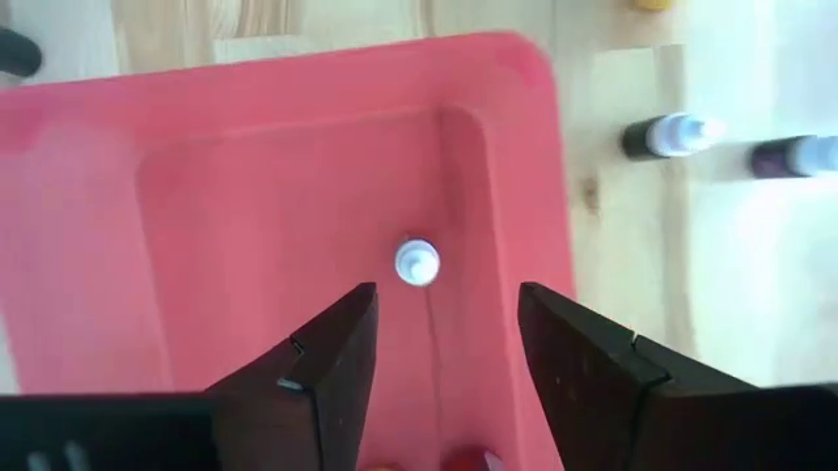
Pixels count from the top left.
(1) If you stood opposite the camera facing the lens, which side is the red tray at (219,190) on, right or left? Return JSON.
Solution: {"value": "right"}
(2) Which side of the image centre has room free of the small bottle at (678,135), left or right? Return JSON.
Solution: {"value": "left"}
